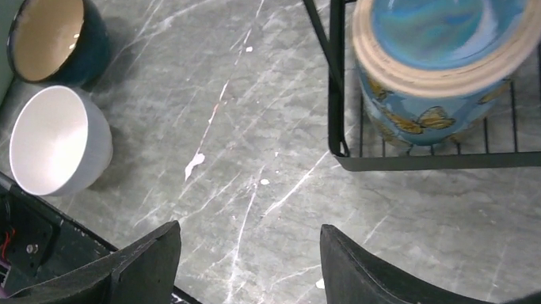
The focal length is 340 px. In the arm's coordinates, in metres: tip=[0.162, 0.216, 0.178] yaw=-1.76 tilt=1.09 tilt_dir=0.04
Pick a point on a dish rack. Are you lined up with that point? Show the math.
Dish rack: pixel (508, 142)
Going straight down, the gripper lands at: (332, 240)
Error right in the picture ≈ 0.138 m
Error up in the picture ≈ 0.073 m
Picture right, in the arm's axes = (cos(yaw), sin(yaw)) = (cos(-1.76), sin(-1.76)) = (-0.188, -0.982)
Picture up, in the arm's axes = (-sin(yaw), cos(yaw)) = (0.982, -0.188)
Move = error right * picture right + error up * picture up = 0.138 * (-0.188, -0.982) + 0.073 * (0.982, -0.188) = (0.046, -0.149) m
Goal = tip + move = (0.162, 0.216) + (0.046, -0.149) = (0.208, 0.067) m
Length of the move = sqrt(0.046^2 + (-0.149)^2) = 0.156 m
Lined up (within 0.02 m)? 0.156 >= 0.02, so no
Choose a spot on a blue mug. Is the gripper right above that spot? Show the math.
Blue mug: pixel (59, 46)
Going straight down, the gripper lands at: (332, 240)
Error right in the picture ≈ -0.328 m
Error up in the picture ≈ 0.244 m
Picture right, in the arm's axes = (cos(yaw), sin(yaw)) = (cos(-1.76), sin(-1.76)) = (-0.188, -0.982)
Picture up, in the arm's axes = (-sin(yaw), cos(yaw)) = (0.982, -0.188)
Move = error right * picture right + error up * picture up = -0.328 * (-0.188, -0.982) + 0.244 * (0.982, -0.188) = (0.301, 0.276) m
Goal = tip + move = (0.162, 0.216) + (0.301, 0.276) = (0.463, 0.492) m
Length of the move = sqrt(0.301^2 + 0.276^2) = 0.408 m
Lined up (within 0.02 m)? 0.408 >= 0.02, so no
